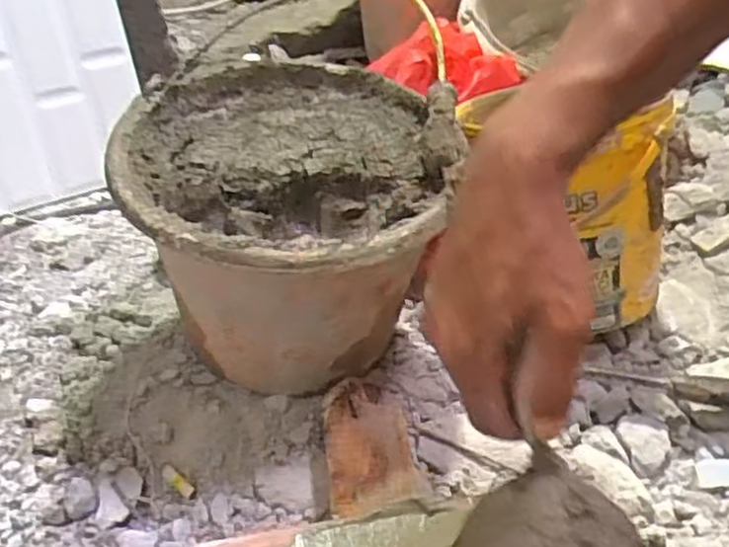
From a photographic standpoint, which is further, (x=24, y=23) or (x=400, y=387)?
(x=24, y=23)

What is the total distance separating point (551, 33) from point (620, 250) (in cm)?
44.9

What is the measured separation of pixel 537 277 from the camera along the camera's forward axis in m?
0.325

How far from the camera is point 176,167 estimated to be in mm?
577

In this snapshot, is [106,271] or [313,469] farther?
[106,271]

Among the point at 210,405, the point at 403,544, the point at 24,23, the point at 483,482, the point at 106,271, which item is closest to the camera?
the point at 403,544

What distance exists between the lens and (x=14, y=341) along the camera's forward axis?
0.729 m

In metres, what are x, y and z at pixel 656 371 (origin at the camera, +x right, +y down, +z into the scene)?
(0.257, 0.087, 0.650)

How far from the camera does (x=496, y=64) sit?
75.4 cm

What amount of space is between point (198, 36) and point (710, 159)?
0.729 m

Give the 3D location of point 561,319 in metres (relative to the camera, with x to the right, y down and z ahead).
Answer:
(0.087, 0.020, 0.326)

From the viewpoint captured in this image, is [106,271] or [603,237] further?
[106,271]

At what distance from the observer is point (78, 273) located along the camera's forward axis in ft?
2.536

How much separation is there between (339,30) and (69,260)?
0.565m

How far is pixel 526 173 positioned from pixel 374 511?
24.9 centimetres

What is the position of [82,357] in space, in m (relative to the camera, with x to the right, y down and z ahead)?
(-0.256, 0.077, 0.668)

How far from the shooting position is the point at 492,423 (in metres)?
0.358

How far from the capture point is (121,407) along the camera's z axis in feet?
2.056

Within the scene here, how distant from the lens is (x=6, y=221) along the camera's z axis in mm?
835

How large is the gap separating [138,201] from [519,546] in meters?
0.317

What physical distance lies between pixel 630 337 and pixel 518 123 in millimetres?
403

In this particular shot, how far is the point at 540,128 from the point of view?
330 mm

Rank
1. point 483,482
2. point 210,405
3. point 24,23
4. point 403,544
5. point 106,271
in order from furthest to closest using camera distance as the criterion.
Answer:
point 24,23 > point 106,271 > point 210,405 > point 483,482 > point 403,544
